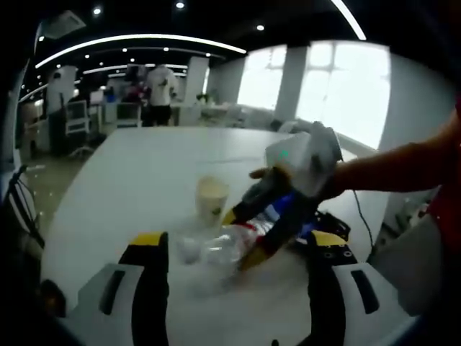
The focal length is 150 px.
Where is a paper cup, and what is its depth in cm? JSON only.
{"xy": [212, 194], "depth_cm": 27.1}
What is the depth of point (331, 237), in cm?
8.7
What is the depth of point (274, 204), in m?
0.308
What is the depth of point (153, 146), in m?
0.612
